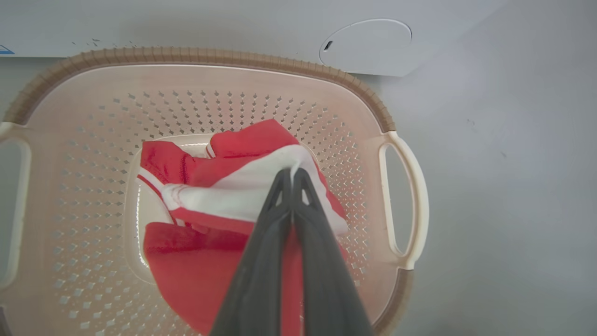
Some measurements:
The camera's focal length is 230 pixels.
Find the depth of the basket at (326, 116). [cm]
That's 26.2 cm.
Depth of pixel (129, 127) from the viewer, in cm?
Close to 24.1 cm.
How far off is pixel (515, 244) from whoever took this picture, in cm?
About 41.0 cm.
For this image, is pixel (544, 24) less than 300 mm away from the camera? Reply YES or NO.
NO
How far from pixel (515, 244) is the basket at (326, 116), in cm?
Just about 45.4 cm.
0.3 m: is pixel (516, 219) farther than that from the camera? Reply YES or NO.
YES
